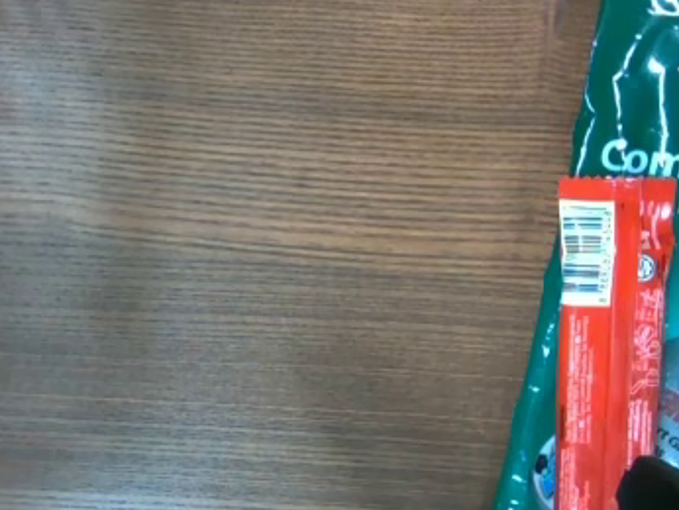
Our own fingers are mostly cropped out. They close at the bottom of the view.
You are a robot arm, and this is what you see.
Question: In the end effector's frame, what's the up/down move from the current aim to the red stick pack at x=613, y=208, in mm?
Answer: Up 5 mm.

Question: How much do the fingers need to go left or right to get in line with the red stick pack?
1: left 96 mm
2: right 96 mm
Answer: 2: right 96 mm

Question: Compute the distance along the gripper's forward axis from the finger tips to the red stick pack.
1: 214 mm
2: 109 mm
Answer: 2: 109 mm

